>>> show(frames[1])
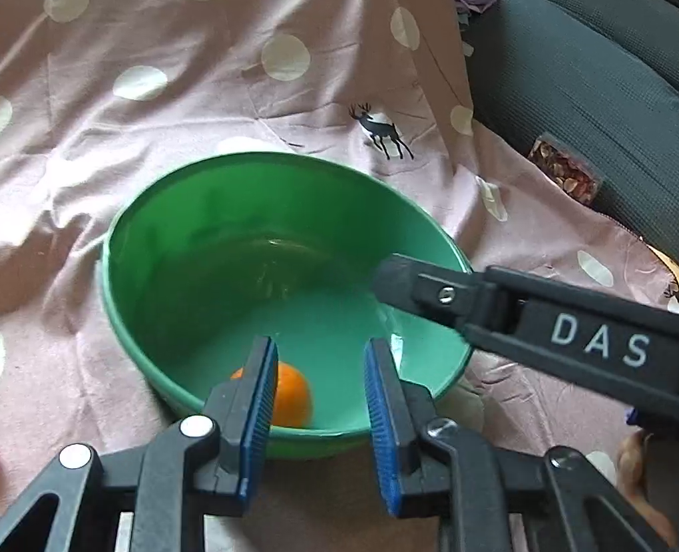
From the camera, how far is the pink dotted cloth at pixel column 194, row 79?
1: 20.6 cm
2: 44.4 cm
2: 44.4 cm
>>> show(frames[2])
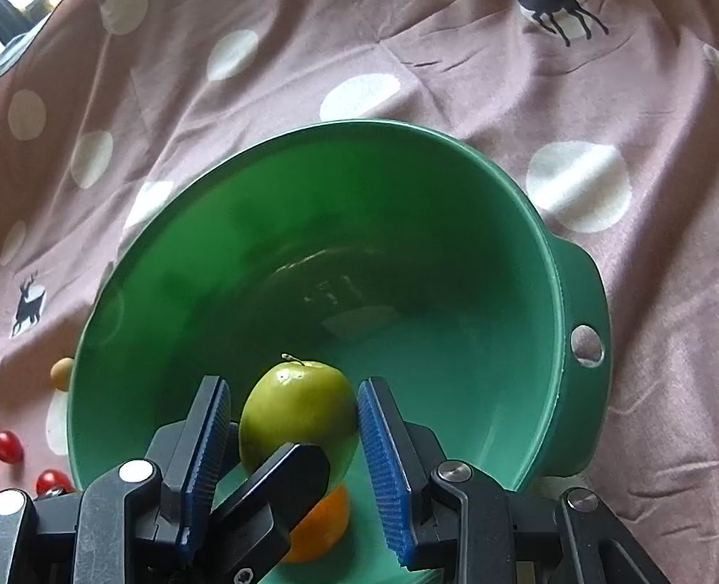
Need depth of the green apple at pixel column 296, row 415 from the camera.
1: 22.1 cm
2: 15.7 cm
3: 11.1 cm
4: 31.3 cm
3: 11.1 cm
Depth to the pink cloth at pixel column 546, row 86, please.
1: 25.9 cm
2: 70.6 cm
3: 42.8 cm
1: 25.9 cm
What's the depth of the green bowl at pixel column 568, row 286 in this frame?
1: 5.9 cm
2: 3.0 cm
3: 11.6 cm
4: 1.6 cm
3: 11.6 cm
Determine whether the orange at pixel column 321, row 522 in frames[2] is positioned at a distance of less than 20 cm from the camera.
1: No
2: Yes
2: Yes
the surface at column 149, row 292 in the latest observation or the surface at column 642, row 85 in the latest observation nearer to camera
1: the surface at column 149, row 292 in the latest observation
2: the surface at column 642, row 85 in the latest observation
1: the surface at column 149, row 292 in the latest observation
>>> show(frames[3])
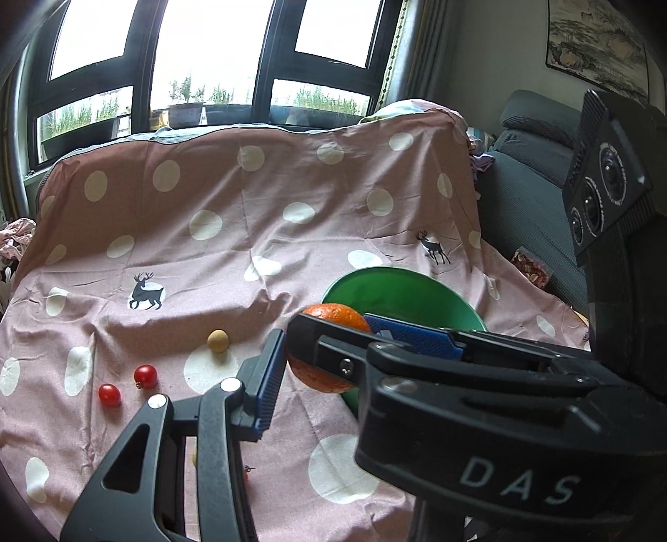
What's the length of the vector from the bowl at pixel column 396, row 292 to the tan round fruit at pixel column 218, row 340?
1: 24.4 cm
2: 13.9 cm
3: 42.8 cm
1: 24.4 cm
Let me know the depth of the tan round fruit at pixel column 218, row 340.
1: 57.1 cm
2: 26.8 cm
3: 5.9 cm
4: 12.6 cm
2: 26.8 cm
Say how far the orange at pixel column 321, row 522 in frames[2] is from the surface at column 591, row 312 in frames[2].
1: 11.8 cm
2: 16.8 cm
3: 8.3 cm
1: 11.8 cm
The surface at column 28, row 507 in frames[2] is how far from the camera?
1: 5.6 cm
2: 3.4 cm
1: 5.6 cm
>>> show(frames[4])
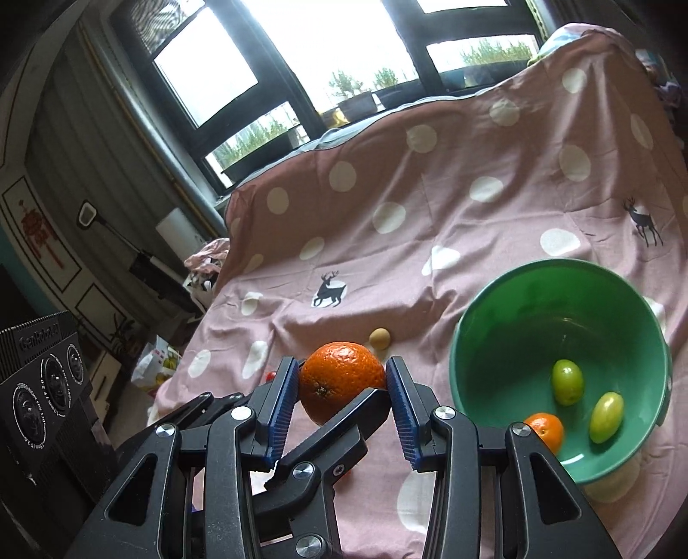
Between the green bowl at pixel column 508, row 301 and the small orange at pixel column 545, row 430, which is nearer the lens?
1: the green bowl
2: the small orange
2: the small orange
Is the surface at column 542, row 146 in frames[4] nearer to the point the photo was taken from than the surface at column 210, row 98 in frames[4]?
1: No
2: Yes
2: Yes
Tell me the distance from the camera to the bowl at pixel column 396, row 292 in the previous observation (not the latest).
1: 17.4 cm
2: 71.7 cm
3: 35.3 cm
3: 35.3 cm
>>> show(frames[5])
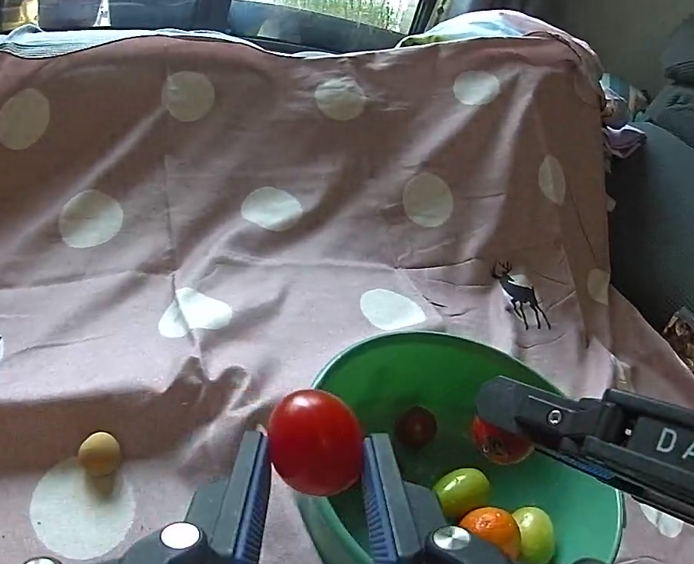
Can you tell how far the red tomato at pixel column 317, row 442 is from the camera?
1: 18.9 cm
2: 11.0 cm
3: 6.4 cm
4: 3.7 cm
2: 11.0 cm
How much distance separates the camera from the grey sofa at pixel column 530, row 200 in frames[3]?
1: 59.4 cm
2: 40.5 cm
1: 59.4 cm
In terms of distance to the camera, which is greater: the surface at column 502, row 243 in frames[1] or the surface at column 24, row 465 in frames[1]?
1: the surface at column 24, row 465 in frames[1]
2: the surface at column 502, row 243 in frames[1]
2: the surface at column 502, row 243 in frames[1]
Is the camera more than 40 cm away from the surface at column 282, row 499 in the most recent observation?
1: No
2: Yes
1: No
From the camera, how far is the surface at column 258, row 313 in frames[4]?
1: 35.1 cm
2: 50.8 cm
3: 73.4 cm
2: 50.8 cm
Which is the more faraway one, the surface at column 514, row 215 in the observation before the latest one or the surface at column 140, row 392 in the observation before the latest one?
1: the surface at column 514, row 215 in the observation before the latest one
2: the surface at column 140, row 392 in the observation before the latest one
2: the surface at column 140, row 392 in the observation before the latest one
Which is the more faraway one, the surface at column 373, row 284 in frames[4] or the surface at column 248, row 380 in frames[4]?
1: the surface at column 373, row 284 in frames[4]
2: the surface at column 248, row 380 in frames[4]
1: the surface at column 373, row 284 in frames[4]
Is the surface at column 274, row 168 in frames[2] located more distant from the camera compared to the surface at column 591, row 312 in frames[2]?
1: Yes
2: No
1: Yes
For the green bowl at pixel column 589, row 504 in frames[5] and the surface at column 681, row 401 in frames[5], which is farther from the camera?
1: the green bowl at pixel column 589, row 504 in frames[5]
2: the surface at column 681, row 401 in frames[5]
2: the surface at column 681, row 401 in frames[5]
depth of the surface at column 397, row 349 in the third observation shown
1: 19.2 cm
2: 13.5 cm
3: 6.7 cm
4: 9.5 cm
3: 6.7 cm
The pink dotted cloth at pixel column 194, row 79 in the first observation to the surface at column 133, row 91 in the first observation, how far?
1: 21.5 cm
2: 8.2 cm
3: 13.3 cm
2: 8.2 cm
